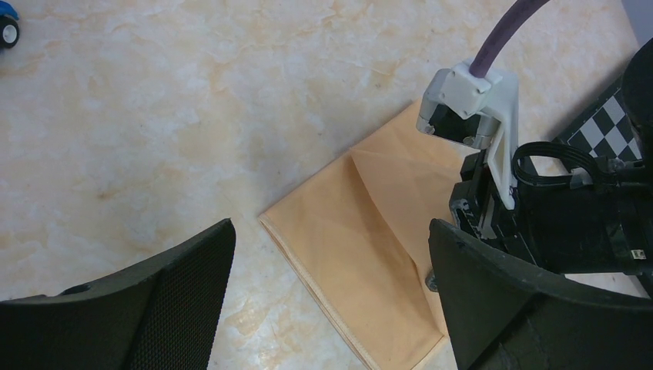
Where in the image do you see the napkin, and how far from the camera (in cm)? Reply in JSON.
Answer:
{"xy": [362, 239], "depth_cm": 36.3}

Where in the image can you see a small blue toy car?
(7,22)

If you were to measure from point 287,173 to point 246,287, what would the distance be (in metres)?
0.119

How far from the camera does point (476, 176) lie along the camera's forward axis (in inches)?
7.81

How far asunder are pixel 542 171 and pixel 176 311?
0.510 metres

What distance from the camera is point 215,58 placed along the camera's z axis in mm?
345

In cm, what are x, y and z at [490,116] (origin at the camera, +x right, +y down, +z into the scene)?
(7.6, -3.3, 16.0)

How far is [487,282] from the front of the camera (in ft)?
0.304

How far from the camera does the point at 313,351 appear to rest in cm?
32.8

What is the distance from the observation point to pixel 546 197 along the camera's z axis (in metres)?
0.181

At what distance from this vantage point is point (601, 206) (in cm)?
16.2

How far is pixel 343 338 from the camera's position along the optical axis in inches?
13.35

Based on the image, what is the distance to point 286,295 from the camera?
0.328 m

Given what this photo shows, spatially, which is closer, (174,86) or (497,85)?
(497,85)

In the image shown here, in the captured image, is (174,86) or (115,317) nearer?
(115,317)

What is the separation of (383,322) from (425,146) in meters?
0.211

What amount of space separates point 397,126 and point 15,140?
0.369 m

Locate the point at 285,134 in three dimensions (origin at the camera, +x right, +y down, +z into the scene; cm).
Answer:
(-5.0, -5.4, 35.6)
